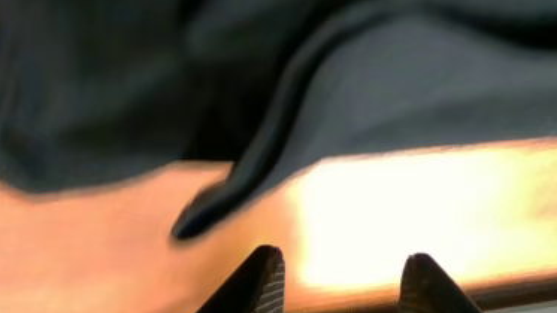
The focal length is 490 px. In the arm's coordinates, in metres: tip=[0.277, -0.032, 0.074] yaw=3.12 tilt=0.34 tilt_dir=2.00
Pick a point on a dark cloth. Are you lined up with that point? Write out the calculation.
Dark cloth: pixel (277, 0)
Where the gripper would land: (304, 21)
Error right in the image ≈ -0.008 m
Error up in the image ≈ 0.009 m
Image right, in the arm's axes = (cos(yaw), sin(yaw)) = (cos(3.12), sin(3.12)) = (-1.000, 0.022)
Image up, in the arm's axes = (-sin(yaw), cos(yaw)) = (-0.022, -1.000)
Move = error right × image right + error up × image up = -0.008 × (-1.000, 0.022) + 0.009 × (-0.022, -1.000) = (0.008, -0.009) m
Goal = tip + move = (0.277, -0.032) + (0.008, -0.009) = (0.285, -0.041) m
Distance to move = √(0.008² + (-0.009)²) = 0.012 m
Lined up (within 0.02 m)? 0.012 < 0.02, so yes
